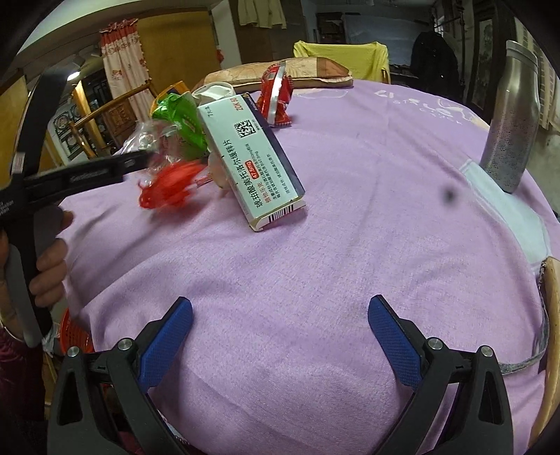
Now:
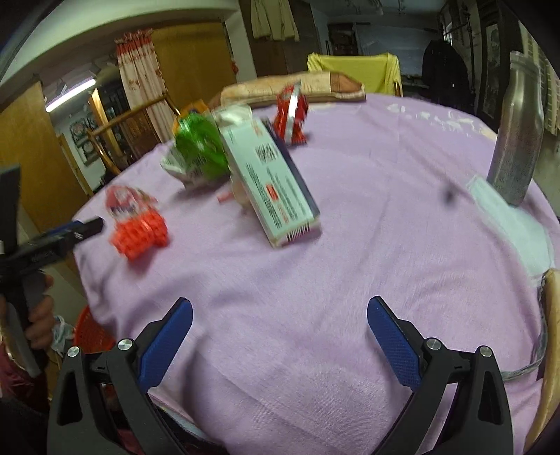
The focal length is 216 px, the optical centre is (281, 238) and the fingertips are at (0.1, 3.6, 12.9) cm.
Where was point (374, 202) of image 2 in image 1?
[363, 183]
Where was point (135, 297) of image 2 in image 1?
[106, 289]
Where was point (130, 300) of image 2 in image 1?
[101, 292]
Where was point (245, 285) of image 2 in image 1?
[222, 273]
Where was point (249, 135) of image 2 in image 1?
[227, 110]
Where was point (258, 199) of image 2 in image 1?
[236, 178]
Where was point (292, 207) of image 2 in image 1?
[274, 186]
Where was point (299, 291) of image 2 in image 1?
[282, 279]
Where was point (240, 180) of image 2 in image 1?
[218, 158]
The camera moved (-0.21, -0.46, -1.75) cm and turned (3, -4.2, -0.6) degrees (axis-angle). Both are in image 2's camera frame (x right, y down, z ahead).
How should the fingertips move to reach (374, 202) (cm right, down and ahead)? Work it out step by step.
In image 1: (363, 183)
Lens distortion: small
With the camera's turn undone = (363, 183) rotated by (-3, 4.2, 0.6) degrees = (381, 194)
Parallax in y = 194 − 202 = -8 px, too small to triangulate
Estimated depth ≈ 20.7 cm
Right of the camera ≈ 9.6 cm
Down from the camera ≈ -3.8 cm
From the fingertips = (right, down, depth) − fingertips = (9.6, -3.8, 20.7) − (0.1, 3.6, 12.9) = (9.5, -7.4, 7.8) cm
If I closed now, would that point be between the fingertips? no
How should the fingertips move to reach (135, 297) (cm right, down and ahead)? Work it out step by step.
In image 1: (106, 289)
Lens distortion: too large to triangulate
Estimated depth ≈ 14.8 cm
Right of the camera ≈ -12.4 cm
Down from the camera ≈ 5.0 cm
From the fingertips = (right, down, depth) − fingertips = (-12.4, 5.0, 14.8) − (0.1, 3.6, 12.9) = (-12.5, 1.4, 1.9) cm
If I closed now, would that point be between the fingertips? no
